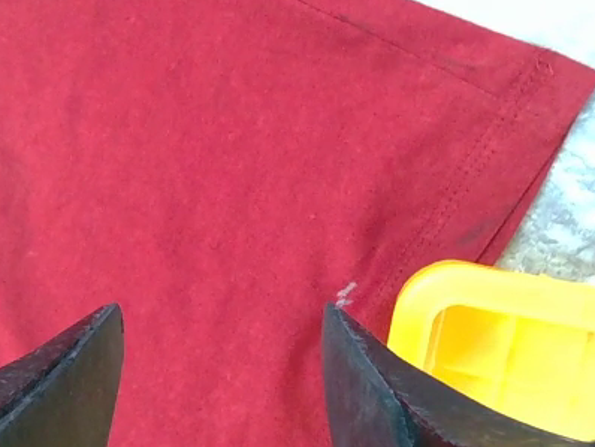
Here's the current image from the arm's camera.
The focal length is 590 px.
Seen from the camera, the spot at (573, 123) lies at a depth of 22.9 cm.
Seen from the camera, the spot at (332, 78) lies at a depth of 24.3 cm.
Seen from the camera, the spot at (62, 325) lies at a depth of 27.3 cm.
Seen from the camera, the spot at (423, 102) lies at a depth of 23.7 cm.
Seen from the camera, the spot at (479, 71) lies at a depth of 23.3 cm.
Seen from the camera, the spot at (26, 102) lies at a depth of 26.8 cm.
